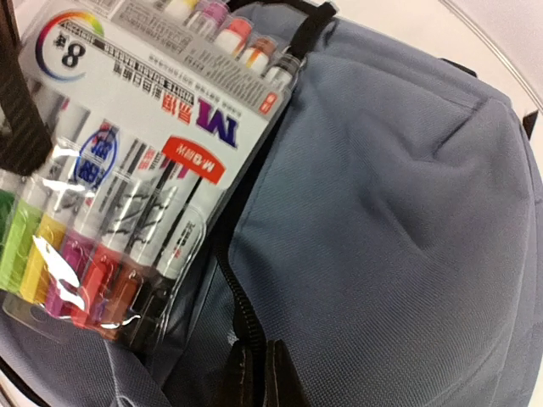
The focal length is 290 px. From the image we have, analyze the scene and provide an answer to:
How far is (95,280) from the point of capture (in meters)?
0.10

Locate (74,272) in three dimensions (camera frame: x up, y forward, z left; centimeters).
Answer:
(-2.8, 10.0, 7.8)

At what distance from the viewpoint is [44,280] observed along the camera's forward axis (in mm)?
96

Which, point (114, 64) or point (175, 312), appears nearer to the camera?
point (114, 64)

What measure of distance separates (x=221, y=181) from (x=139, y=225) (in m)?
0.04

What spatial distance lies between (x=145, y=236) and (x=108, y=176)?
28 millimetres

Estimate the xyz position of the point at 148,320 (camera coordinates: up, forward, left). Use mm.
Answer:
(-53, 118, 52)

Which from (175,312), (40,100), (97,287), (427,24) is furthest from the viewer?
(427,24)

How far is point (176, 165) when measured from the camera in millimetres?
110

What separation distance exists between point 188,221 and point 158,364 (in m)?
0.08

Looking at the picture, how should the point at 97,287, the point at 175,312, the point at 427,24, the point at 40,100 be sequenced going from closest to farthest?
1. the point at 40,100
2. the point at 97,287
3. the point at 175,312
4. the point at 427,24

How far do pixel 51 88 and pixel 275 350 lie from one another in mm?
121

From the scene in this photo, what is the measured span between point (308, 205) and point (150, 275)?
0.09 m

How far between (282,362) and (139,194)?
0.259 feet

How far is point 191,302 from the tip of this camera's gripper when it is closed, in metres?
0.06

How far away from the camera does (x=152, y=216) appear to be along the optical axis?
0.363ft

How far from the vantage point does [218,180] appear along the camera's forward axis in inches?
4.65

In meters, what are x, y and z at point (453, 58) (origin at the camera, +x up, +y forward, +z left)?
(0.157, 0.243, -0.203)

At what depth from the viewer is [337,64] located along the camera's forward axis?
0.18 metres

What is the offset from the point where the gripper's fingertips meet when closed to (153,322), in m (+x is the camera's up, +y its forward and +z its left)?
(-0.003, 0.025, 0.053)

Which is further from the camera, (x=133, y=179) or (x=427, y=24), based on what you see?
(x=427, y=24)

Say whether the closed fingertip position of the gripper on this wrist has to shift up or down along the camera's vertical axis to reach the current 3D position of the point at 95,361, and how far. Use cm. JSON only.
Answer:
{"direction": "down", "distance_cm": 2.9}

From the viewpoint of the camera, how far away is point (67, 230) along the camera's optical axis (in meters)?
0.10

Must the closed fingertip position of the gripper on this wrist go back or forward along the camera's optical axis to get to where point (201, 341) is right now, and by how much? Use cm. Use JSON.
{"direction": "forward", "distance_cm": 4.0}

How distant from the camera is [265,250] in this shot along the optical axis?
153mm

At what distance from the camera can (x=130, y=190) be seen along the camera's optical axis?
10.4 cm

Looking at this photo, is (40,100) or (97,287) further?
(97,287)
